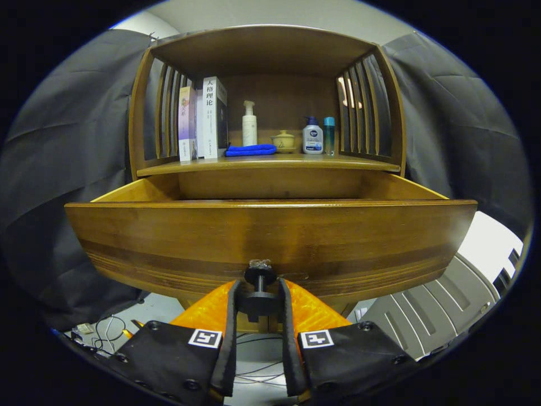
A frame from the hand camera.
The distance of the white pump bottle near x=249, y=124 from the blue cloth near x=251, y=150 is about 109mm.
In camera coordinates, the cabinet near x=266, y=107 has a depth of 569mm.
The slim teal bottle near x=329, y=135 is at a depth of 523mm.
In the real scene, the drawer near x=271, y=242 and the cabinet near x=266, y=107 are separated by 599mm, point to point.
